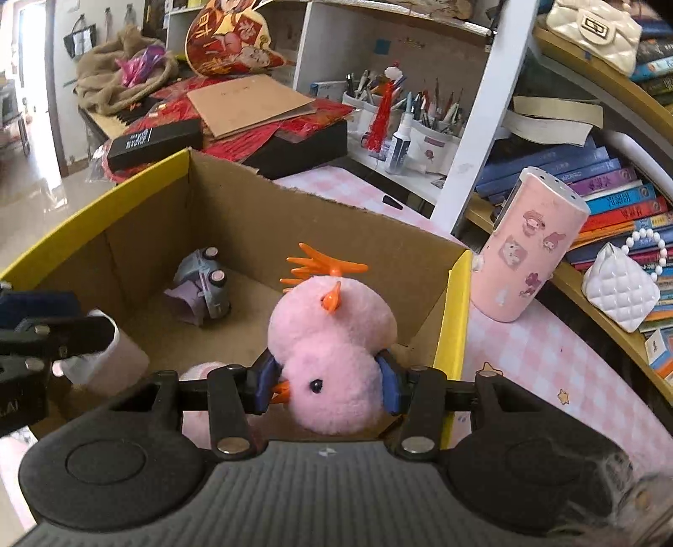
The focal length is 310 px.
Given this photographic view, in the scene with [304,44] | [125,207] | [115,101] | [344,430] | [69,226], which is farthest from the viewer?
[115,101]

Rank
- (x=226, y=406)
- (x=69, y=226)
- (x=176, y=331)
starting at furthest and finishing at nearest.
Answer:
1. (x=176, y=331)
2. (x=69, y=226)
3. (x=226, y=406)

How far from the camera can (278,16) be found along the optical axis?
585 millimetres

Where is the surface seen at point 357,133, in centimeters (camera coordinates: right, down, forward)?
(6.8, -30.3, 60.2)

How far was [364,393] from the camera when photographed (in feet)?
0.35

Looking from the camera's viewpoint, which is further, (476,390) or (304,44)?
(304,44)

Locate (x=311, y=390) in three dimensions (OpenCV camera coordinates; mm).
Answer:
(-5, 40, 108)

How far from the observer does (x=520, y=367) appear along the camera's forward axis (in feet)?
0.94

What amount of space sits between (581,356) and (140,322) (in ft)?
1.71

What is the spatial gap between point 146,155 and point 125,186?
0.28 m

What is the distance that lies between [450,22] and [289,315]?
1.628ft

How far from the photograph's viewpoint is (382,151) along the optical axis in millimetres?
547

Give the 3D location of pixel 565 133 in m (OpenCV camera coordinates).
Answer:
(0.322, -0.194, 0.292)

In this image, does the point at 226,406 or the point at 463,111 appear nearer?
the point at 226,406

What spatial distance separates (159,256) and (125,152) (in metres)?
0.27

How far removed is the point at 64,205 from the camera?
4.814ft

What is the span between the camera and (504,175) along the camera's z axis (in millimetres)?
418

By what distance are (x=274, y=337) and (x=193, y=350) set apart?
0.14 meters

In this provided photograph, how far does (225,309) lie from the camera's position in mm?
257

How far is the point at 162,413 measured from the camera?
2.44 inches

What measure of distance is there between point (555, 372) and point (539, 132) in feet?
1.02

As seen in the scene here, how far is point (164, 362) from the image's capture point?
223 mm
